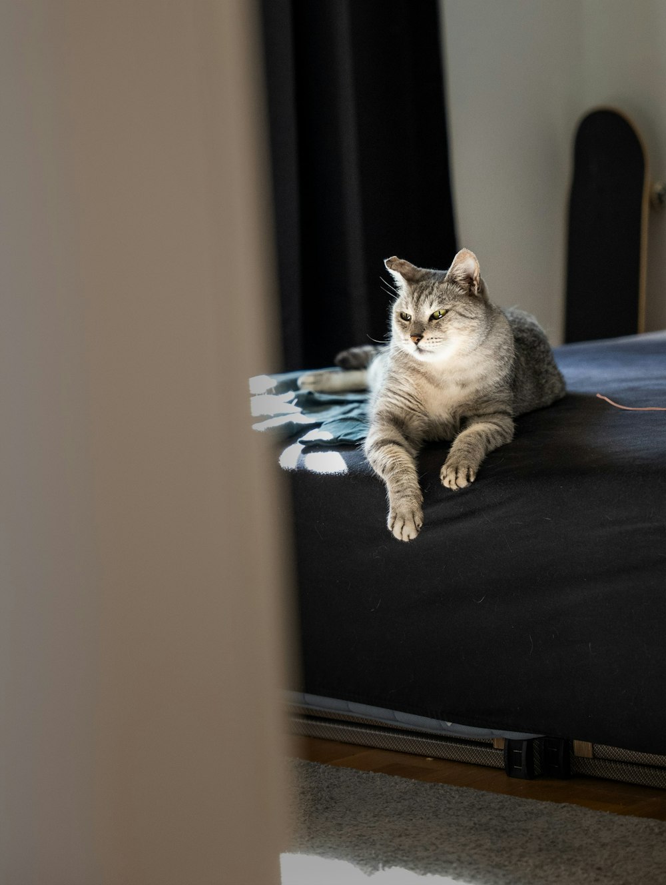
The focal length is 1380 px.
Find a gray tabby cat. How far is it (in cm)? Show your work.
Location: (445, 379)
Edges: (389, 530), (477, 262)
Apparent size = sqrt((477 - 389)**2 + (530 - 262)**2) = 282 px
Actual size ~ 33.2 cm
Depth = focal length * actual size / apparent size = 1380 * 33.2 / 282 = 162.5 cm
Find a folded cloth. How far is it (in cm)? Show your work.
Location: (308, 412)
Edges: (251, 397), (367, 426)
Apparent size = sqrt((367 - 251)**2 + (426 - 397)**2) = 120 px
Actual size ~ 14.8 cm
Depth = focal length * actual size / apparent size = 1380 * 14.8 / 120 = 170.2 cm
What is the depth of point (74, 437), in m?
0.908
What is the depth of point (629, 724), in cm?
137.5
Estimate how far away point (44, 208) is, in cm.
90.7
